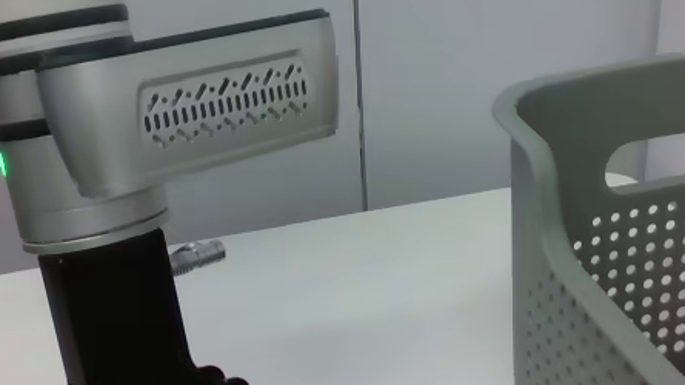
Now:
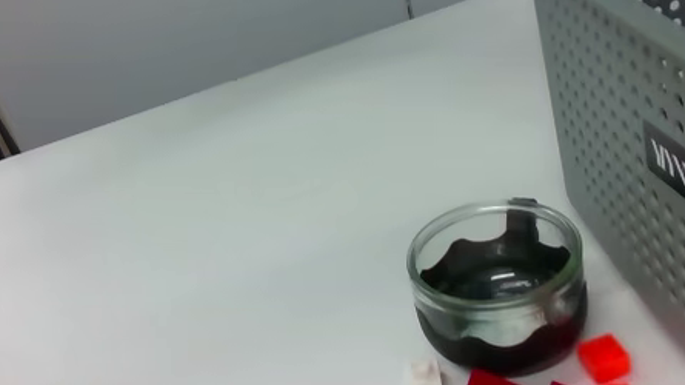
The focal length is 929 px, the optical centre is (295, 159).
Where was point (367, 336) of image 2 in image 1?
out of view
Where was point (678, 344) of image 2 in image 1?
out of view
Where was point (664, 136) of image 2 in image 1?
out of view
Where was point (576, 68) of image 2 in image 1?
[552, 358]
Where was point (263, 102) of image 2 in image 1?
[202, 277]
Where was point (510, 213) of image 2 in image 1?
out of view
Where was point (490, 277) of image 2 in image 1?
out of view
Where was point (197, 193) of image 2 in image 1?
hidden
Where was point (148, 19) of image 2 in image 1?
hidden
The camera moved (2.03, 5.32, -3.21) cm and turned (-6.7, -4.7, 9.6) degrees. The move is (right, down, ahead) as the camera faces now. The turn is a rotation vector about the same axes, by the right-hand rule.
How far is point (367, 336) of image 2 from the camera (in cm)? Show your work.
Match in image 1: out of view, so can't triangulate
Depth ≈ 45.2 cm
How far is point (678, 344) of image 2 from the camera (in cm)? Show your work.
Match in image 1: out of view, so can't triangulate
Depth ≈ 39.9 cm
